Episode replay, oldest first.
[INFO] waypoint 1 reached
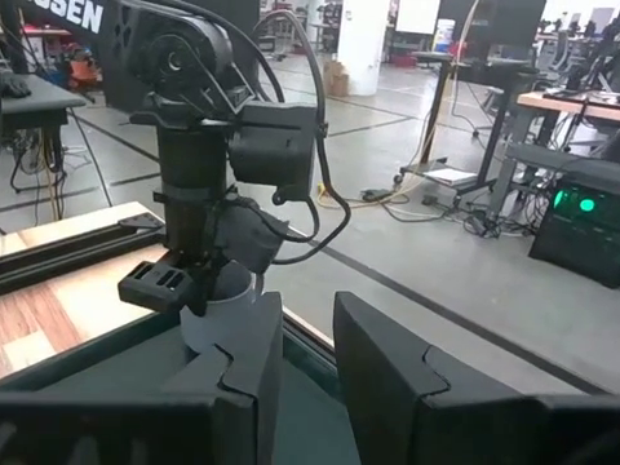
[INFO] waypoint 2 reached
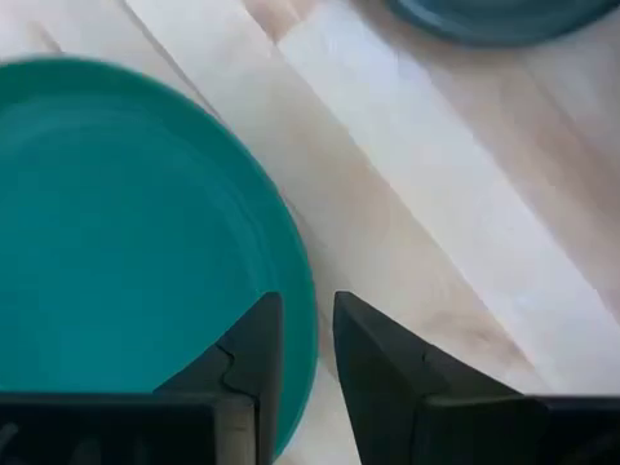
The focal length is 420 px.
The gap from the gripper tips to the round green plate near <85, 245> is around 0.169 m.
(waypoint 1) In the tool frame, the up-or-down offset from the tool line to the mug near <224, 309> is 0.175 m down.
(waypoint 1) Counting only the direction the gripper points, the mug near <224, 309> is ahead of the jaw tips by 0.297 m.
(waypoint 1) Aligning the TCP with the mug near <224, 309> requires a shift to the left.
